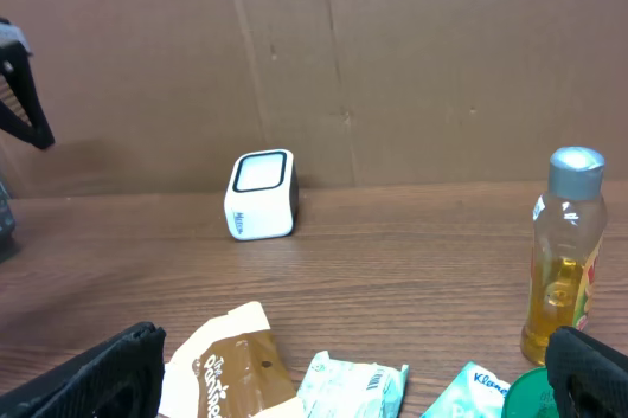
* **the green packet at pixel (347, 390) distance to camera:** 270 mm
* **hand lateral shift for the teal packet at pixel (471, 399):** right by 68 mm
* **the green packet at pixel (347, 390) lateral side:** left
* **tool tip to the teal packet at pixel (471, 399) along axis:** 100 mm
